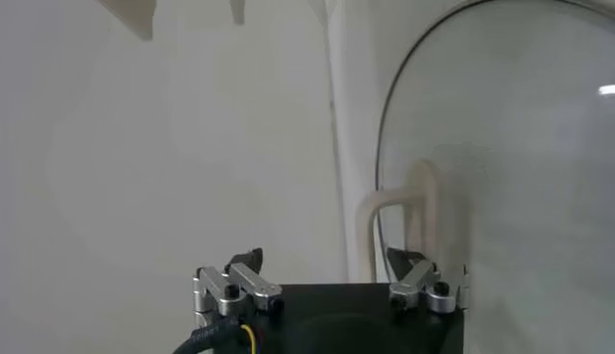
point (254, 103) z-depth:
49.5 centimeters
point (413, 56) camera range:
25.0 centimeters
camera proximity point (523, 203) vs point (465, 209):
Point (523, 203)
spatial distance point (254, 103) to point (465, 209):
37.2 centimeters
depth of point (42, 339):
48.0 centimeters
